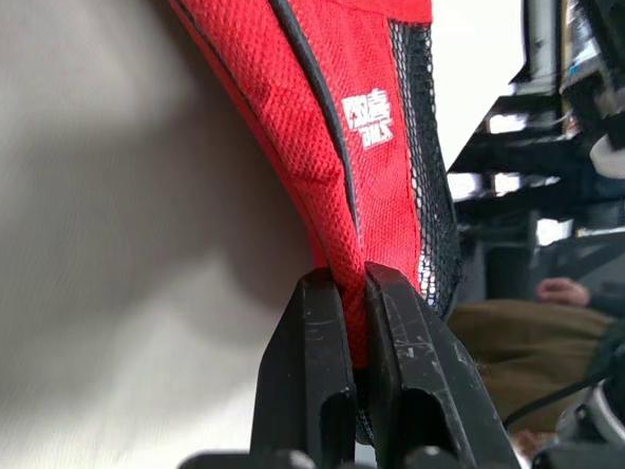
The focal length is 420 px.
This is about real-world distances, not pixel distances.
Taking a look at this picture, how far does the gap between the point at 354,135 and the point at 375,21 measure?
52 mm

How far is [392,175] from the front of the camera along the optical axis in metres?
0.161

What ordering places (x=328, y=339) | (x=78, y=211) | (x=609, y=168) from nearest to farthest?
(x=328, y=339) < (x=78, y=211) < (x=609, y=168)

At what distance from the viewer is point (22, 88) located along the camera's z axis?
8.1cm

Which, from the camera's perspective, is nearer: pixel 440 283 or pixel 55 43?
pixel 55 43

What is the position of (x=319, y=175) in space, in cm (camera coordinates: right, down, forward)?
(0.1, -1.1, 7.7)

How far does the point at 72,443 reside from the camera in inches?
3.89

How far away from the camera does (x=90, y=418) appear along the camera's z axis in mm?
102

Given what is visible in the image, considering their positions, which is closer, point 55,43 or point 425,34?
point 55,43

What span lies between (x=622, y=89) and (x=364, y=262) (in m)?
0.140

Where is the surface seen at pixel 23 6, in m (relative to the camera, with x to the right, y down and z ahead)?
(-0.057, -0.045, 0.080)

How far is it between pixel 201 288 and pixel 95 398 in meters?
0.040

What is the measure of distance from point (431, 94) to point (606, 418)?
203mm

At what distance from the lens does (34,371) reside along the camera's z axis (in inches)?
3.58

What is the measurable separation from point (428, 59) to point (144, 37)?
0.147 m

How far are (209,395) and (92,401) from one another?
4.0 cm

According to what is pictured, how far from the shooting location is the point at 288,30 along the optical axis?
7.6 cm

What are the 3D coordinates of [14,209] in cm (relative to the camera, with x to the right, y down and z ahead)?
(-6.1, -0.5, 8.3)

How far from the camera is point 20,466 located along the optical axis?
91mm

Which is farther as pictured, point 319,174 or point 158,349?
point 158,349

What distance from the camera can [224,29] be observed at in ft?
0.233

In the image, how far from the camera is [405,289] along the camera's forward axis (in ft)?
0.260

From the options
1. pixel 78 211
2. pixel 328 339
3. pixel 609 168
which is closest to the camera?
pixel 328 339
